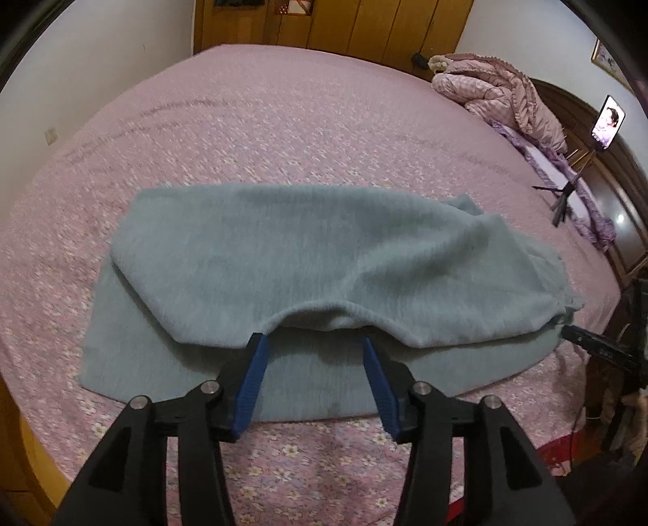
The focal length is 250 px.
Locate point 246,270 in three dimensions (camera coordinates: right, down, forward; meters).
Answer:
(-0.051, -0.003, 0.180)

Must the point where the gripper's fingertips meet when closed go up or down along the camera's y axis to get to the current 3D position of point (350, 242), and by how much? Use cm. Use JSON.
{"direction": "up", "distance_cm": 6.1}

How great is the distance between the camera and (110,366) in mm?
134

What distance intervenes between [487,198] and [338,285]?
37.1cm

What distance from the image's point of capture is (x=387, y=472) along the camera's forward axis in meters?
0.132

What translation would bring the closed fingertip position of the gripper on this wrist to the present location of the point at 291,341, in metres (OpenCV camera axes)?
(-0.016, 0.012, 0.036)

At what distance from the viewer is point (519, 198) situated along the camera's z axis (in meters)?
0.414

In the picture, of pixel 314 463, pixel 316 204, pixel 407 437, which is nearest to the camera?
pixel 407 437

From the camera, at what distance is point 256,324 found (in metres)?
0.159

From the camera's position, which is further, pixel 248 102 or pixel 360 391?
pixel 248 102

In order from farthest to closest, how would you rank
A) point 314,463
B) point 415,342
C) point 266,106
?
point 266,106 → point 415,342 → point 314,463

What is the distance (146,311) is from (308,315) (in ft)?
0.425

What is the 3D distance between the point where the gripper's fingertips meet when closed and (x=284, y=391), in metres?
0.051

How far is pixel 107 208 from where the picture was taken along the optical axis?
0.208 meters

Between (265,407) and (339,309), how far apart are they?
8.2cm

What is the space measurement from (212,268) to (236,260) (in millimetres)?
20

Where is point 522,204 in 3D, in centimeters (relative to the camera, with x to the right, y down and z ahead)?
(47.1, -15.9, 40.1)

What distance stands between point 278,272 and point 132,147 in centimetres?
33.9

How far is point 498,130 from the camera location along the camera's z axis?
2.781 feet

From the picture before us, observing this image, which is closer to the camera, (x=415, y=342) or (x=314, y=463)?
(x=314, y=463)

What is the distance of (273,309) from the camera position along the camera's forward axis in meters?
0.167

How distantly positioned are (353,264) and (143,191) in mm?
237

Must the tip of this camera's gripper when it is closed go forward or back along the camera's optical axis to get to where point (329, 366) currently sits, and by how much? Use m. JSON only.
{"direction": "forward", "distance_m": 0.032}

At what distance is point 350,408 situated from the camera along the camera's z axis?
15.1cm

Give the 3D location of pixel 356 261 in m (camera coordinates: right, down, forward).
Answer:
(0.033, -0.010, 0.195)

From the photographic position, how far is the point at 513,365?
183 millimetres
